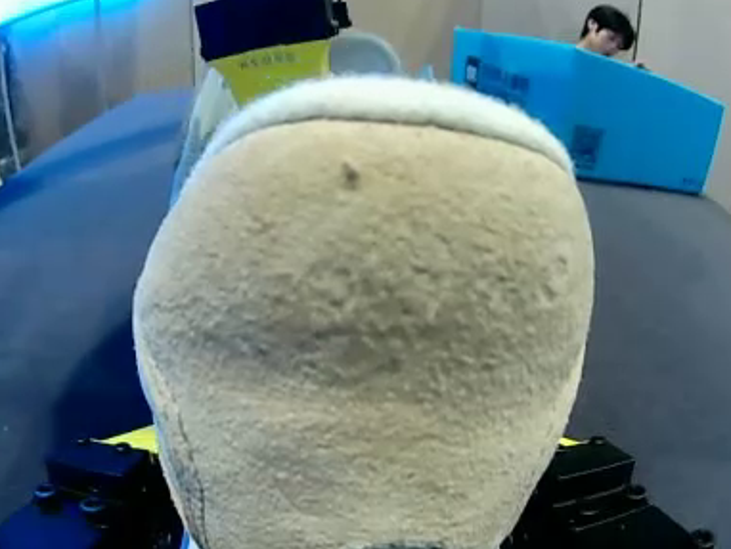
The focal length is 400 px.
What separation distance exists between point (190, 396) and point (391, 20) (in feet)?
5.878

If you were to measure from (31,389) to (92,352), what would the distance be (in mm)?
37

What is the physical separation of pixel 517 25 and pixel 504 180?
6.572 feet

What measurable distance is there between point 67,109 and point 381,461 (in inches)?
88.67

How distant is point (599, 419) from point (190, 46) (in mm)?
2061

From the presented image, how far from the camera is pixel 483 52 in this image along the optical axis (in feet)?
1.663

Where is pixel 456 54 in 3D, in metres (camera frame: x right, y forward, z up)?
(0.161, 0.606, 0.376)

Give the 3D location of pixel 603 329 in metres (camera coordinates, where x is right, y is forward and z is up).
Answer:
(0.132, 0.193, -0.030)

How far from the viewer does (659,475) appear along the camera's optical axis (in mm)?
119

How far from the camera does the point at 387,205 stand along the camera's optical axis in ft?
0.157

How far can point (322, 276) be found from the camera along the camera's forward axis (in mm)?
48

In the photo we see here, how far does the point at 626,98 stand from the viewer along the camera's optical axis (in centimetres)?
34.2

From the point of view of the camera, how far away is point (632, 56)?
56.95 inches

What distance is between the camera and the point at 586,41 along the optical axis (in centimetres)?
133.0

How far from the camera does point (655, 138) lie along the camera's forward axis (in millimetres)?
373

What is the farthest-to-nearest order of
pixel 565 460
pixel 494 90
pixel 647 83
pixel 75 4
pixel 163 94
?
pixel 75 4 → pixel 163 94 → pixel 494 90 → pixel 647 83 → pixel 565 460

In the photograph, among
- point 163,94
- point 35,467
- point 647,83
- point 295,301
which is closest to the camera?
point 295,301

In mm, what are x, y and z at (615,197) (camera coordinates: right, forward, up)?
(264, 361, 80)

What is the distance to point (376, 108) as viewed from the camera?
0.164 ft

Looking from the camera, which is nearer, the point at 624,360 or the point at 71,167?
the point at 624,360

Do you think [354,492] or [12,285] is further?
[12,285]

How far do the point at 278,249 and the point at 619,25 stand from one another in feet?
6.035

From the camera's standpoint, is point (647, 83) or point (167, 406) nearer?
point (167, 406)
